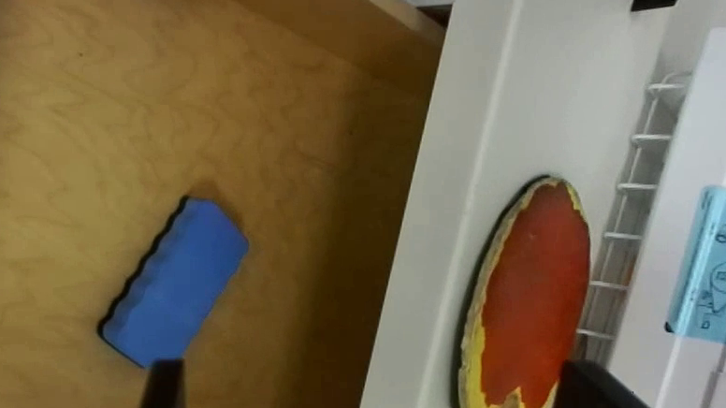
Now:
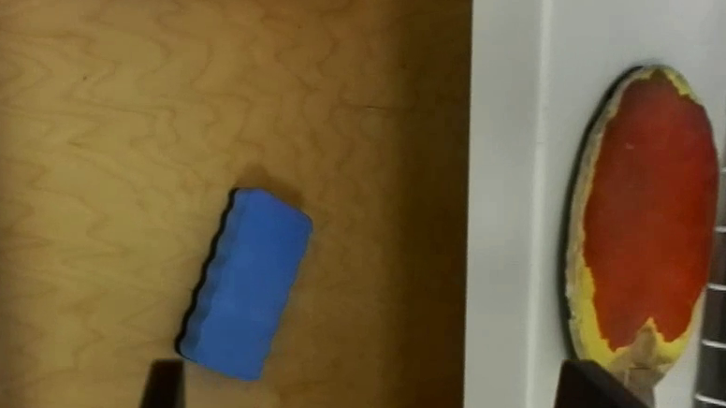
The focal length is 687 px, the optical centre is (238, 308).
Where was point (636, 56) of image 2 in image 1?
[548, 167]
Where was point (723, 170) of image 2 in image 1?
[591, 282]
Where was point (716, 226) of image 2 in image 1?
[578, 326]
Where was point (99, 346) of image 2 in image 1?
[29, 308]
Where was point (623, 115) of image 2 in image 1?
[531, 210]
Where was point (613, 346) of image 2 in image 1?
[488, 402]
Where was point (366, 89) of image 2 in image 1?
[316, 143]
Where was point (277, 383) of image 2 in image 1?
hidden
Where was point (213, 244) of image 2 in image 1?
[156, 241]
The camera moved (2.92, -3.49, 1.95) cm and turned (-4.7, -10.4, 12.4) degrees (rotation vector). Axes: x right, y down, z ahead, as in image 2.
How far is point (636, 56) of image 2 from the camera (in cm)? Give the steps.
Same point in image 1: (548, 167)
Lens distortion: small
Corrected for the turn = (548, 167) rotated by (4.7, 10.4, -12.4) degrees = (672, 2)
Shift in y = 2 - 56 = -54 px
Pixels from centre = 2 - 308 = -306 px
Depth = (focal length · move down - pixels from centre · move ahead) / shift = (687 · (-3.49) - (-306) · 1.95) / (-54) = (-2397.63 - (-596.7)) / (-54) = -1800.93 / (-54) = 33.4 cm
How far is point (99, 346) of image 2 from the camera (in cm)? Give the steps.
Same point in image 1: (29, 308)
Lens distortion: small
Corrected for the turn = (29, 308) rotated by (4.7, 10.4, -12.4) degrees = (157, 283)
Shift in y = 283 - 346 = -63 px
Pixels from centre = 283 - 308 = -25 px
Depth = (focal length · move down - pixels from centre · move ahead) / shift = (687 · (-3.49) - (-25) · 1.95) / (-63) = (-2397.63 - (-48.75)) / (-63) = -2348.88 / (-63) = 37.3 cm
